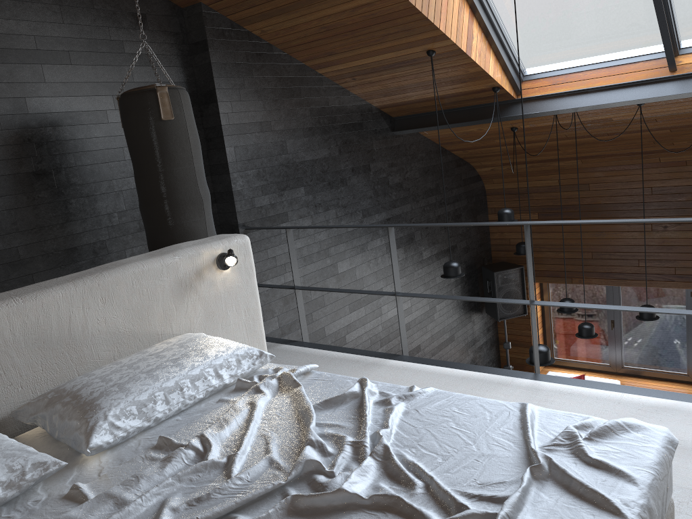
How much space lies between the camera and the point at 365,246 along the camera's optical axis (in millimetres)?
6140

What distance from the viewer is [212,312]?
9.37 ft

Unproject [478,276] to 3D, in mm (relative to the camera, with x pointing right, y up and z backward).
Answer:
(1819, -245, -8251)

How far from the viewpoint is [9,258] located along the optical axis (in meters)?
3.55

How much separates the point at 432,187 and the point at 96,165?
4192 millimetres

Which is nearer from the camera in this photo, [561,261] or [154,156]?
[154,156]

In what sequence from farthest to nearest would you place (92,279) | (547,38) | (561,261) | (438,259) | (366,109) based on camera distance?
1. (561,261)
2. (438,259)
3. (366,109)
4. (547,38)
5. (92,279)

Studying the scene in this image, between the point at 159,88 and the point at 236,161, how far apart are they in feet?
4.42

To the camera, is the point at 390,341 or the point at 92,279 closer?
the point at 92,279

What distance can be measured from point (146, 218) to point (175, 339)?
4.48ft

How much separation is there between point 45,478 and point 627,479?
1.58 meters

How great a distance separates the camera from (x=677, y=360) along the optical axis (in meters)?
7.87

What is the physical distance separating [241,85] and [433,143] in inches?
122

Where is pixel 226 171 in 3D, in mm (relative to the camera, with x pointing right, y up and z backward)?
(-934, 676, -4693)

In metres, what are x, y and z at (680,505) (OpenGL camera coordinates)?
(1.09, -0.81, -1.95)

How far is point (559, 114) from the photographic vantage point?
19.5 feet

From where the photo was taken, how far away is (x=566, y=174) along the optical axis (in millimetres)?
7604

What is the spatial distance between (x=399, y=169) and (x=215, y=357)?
15.2 ft

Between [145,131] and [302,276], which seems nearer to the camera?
[145,131]

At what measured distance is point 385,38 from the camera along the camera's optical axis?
472 cm

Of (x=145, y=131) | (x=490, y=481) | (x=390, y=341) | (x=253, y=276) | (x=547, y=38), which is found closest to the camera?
(x=490, y=481)

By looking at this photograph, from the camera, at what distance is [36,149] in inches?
145

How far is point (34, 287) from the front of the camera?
7.61 feet
